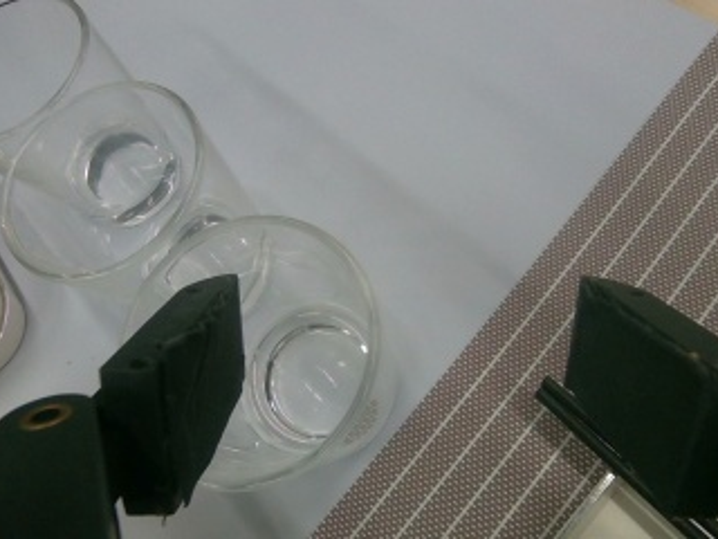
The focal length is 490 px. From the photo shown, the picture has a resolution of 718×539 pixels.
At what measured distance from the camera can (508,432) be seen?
18.7cm

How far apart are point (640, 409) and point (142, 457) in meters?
0.075

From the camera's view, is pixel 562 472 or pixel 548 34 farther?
pixel 548 34

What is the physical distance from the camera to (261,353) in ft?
0.708

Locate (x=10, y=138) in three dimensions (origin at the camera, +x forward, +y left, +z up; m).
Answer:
(0.172, 0.124, 0.047)

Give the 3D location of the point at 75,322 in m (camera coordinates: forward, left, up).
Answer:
(0.239, 0.140, -0.026)

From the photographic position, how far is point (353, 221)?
230 mm

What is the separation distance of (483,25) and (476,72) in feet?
0.099

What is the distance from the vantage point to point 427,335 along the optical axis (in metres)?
0.206

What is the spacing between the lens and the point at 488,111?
0.774ft

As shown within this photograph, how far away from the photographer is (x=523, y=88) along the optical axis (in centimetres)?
23.7

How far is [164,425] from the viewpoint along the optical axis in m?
0.068

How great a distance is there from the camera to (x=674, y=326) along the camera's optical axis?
0.243ft

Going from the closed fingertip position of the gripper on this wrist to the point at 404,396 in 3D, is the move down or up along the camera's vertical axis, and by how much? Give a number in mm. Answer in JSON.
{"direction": "down", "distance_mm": 45}

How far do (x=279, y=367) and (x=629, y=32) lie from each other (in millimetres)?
231

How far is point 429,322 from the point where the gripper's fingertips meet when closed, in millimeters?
99

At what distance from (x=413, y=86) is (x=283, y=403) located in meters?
0.167

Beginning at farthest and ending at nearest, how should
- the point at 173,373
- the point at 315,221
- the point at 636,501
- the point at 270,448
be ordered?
the point at 315,221, the point at 270,448, the point at 636,501, the point at 173,373

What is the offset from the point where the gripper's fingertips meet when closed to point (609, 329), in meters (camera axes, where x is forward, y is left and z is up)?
(-0.029, -0.034, -0.004)

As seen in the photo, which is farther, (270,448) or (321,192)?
(321,192)

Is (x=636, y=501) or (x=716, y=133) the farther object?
(x=716, y=133)

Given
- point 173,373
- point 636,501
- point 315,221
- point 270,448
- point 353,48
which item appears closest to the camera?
point 173,373

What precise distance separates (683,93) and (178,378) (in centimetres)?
24.9

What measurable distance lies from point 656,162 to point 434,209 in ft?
0.323

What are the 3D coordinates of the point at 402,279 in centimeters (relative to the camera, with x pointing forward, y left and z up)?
(21.6, -1.9, -0.4)

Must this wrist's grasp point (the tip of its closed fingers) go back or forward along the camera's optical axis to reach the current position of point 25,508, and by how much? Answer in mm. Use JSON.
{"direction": "back", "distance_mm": 62}

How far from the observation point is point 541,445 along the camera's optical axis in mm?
184
